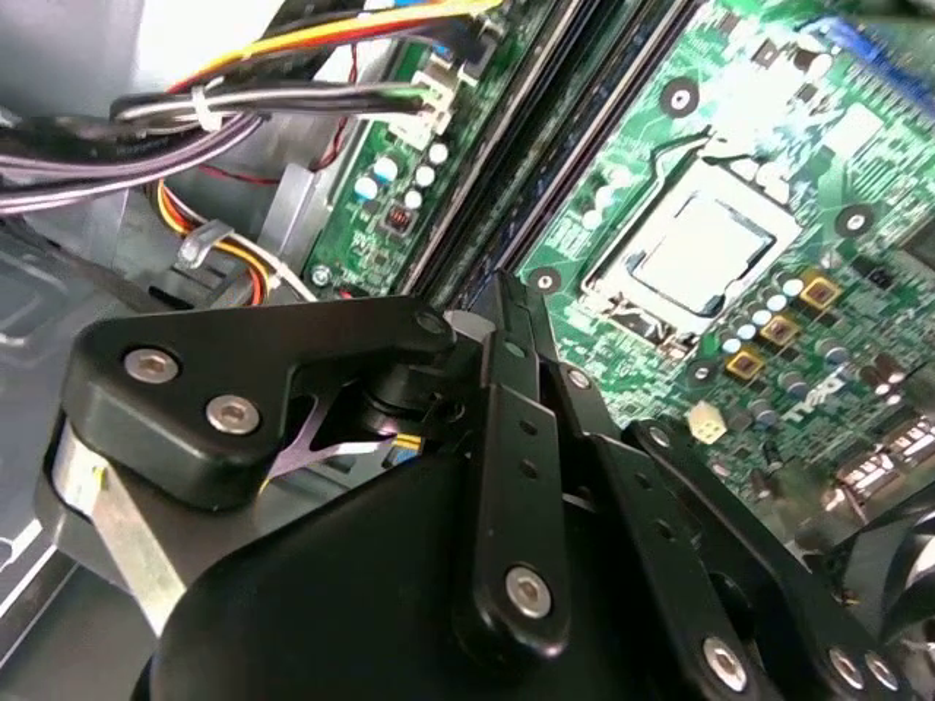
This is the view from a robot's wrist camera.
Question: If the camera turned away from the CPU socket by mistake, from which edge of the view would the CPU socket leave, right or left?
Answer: Right

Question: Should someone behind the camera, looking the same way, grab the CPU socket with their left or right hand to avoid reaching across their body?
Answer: Right

